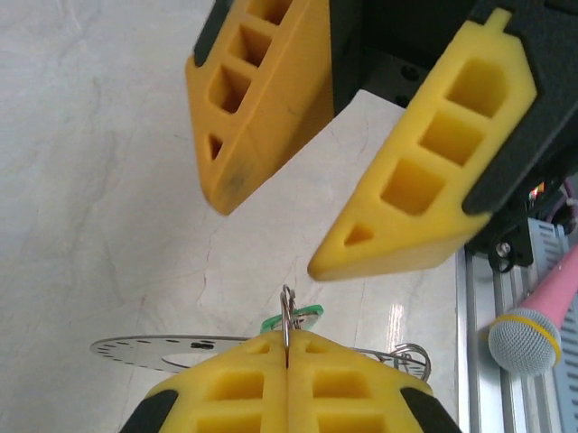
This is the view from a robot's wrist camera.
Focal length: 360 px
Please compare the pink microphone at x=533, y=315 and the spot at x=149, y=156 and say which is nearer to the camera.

pink microphone at x=533, y=315

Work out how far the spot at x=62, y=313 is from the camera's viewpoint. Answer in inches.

11.4

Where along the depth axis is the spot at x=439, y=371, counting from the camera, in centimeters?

30.6

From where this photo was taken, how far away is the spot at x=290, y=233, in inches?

14.1

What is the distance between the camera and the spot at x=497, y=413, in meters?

0.294

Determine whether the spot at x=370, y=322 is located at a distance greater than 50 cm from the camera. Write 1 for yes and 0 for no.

0

